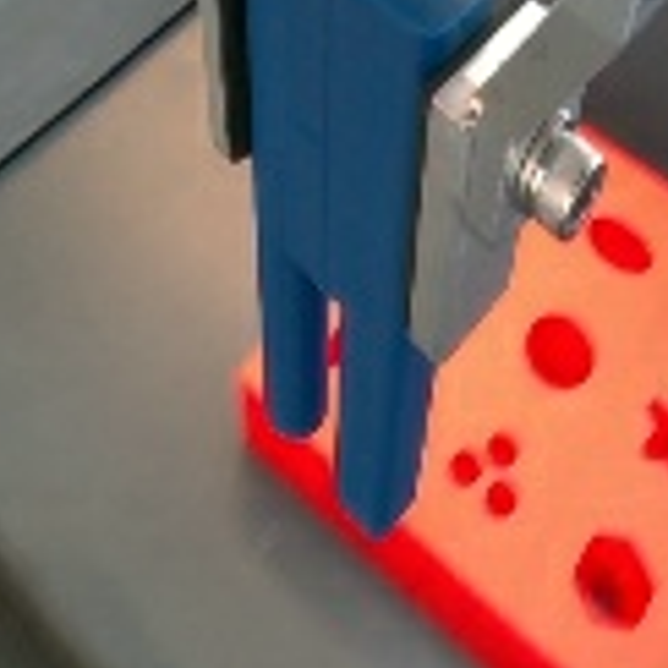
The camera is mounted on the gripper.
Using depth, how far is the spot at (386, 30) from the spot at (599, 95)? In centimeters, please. 49.5 centimeters.
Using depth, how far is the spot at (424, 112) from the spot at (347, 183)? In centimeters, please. 2.1 centimeters.
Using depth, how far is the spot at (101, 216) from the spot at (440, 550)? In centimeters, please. 27.7 centimeters.
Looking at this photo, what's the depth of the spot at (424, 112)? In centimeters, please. 11.6 centimeters.
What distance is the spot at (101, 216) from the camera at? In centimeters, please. 53.8 centimeters.
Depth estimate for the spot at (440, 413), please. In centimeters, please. 42.3 centimeters.
